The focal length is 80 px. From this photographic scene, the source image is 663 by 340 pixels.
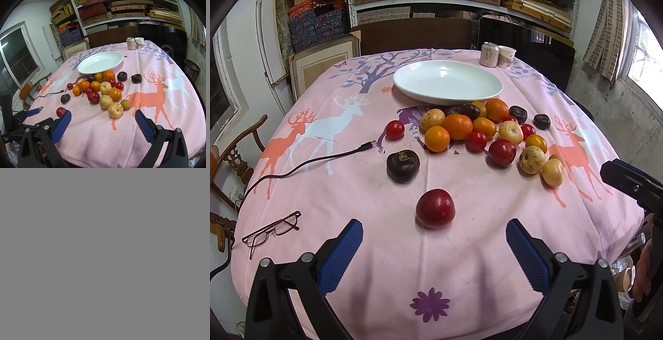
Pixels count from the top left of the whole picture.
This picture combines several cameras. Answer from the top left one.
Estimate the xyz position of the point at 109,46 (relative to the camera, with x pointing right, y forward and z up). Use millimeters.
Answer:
(59, 672, 393)

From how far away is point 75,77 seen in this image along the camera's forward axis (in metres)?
0.43

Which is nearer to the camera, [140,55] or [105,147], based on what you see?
[105,147]

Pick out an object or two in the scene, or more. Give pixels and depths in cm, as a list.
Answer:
- yellow fruit (115, 110): 19.3 cm

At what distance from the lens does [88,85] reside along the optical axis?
0.30 meters

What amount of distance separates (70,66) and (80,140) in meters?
0.55

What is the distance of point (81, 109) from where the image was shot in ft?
0.84

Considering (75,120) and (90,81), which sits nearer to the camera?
(75,120)

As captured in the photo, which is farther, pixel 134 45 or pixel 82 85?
pixel 134 45

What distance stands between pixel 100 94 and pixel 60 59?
1633mm

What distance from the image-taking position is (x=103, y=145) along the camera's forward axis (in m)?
0.15

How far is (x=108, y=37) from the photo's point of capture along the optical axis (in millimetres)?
1120

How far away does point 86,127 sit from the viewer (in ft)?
0.66

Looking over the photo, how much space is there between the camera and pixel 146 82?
260 mm

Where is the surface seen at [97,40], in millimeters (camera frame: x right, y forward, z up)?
(-96, 1193, 814)

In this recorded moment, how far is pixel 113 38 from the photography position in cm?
111.8

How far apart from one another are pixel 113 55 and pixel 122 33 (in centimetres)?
91.5

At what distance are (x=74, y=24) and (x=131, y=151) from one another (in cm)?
210.1
